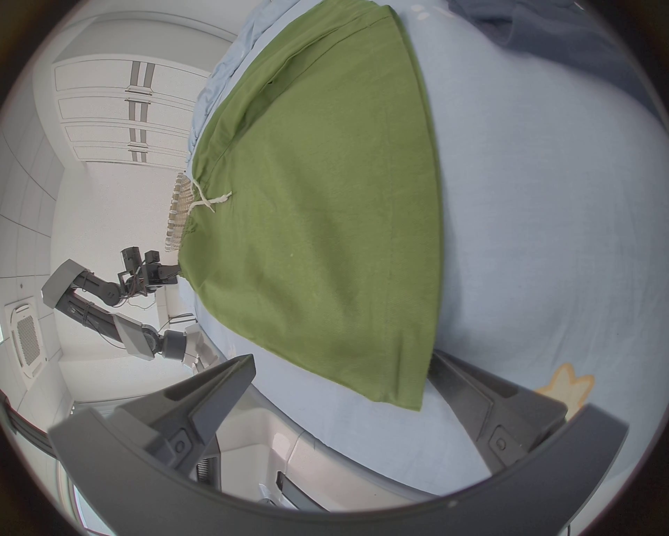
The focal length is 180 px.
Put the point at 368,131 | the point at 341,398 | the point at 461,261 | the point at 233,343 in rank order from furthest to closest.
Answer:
the point at 233,343 → the point at 341,398 → the point at 368,131 → the point at 461,261

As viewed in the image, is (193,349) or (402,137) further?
(193,349)

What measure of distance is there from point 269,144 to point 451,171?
0.168 metres

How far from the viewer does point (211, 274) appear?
0.218 meters

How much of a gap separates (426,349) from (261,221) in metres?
0.161

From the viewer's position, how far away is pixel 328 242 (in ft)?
0.356

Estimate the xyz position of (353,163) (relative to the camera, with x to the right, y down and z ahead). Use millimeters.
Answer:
(12, -61, 96)

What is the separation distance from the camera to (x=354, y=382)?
94 millimetres

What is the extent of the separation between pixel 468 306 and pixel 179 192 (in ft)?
2.137

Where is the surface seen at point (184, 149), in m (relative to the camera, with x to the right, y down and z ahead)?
(-1.641, -1.307, 1.394)

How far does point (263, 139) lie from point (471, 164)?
194 millimetres

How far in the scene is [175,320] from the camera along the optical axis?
2527 mm

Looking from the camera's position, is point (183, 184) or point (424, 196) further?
point (183, 184)

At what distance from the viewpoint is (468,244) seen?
0.061m

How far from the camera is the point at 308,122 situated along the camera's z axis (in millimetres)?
121

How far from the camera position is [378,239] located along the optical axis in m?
0.088

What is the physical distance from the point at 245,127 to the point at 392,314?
0.273 m

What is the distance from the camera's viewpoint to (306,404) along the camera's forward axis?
0.134m

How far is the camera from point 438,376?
0.068 m

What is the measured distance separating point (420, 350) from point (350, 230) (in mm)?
71

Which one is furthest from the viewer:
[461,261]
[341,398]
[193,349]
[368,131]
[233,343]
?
[193,349]

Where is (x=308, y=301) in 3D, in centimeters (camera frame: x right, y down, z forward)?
(-1.7, 2.2, 12.0)

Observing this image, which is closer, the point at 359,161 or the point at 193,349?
the point at 359,161
